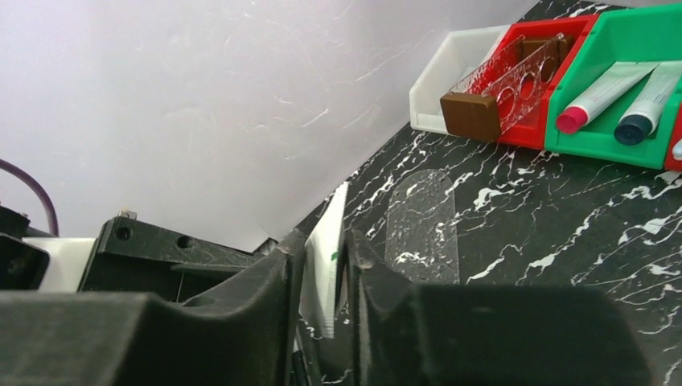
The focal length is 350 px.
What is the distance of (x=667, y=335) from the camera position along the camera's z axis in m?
0.312

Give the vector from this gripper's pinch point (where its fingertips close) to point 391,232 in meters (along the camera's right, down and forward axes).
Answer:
(0.090, 0.041, 0.428)

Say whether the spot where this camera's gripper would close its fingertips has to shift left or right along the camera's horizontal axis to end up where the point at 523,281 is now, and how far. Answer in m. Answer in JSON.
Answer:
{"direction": "right", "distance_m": 0.223}

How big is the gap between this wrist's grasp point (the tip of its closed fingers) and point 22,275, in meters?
0.159

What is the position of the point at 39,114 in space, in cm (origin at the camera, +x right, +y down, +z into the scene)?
(-44.2, -12.0, 50.5)

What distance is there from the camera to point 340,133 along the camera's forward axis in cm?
67.8

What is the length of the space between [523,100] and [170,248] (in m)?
0.470

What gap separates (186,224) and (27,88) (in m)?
0.320

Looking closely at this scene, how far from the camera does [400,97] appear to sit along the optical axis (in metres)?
0.674

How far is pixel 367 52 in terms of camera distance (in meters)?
0.604

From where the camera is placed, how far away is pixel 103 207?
24.24 inches

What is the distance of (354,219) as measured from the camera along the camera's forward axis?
65.0 centimetres

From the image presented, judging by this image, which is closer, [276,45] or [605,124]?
[605,124]

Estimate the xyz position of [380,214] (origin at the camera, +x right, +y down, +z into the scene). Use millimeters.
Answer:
(69, 31, 614)

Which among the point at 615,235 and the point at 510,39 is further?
the point at 510,39

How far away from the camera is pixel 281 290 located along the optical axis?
0.087m

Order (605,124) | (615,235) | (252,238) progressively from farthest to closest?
1. (252,238)
2. (605,124)
3. (615,235)

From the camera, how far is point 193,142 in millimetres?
601

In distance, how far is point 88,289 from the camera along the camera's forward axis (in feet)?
0.619

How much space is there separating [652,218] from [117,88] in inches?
27.80

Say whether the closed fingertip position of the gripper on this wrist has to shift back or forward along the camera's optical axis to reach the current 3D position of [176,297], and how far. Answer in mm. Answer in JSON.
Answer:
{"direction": "forward", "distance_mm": 64}

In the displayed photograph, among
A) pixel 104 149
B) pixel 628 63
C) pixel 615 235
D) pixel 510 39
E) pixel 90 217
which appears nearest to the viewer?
pixel 615 235

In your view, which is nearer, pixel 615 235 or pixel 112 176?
pixel 615 235

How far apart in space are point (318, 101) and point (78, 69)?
14.13 inches

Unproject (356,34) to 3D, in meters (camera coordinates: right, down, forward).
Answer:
(0.025, -0.272, 0.581)

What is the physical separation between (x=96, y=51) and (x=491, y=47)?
22.83 inches

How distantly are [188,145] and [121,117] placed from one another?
106mm
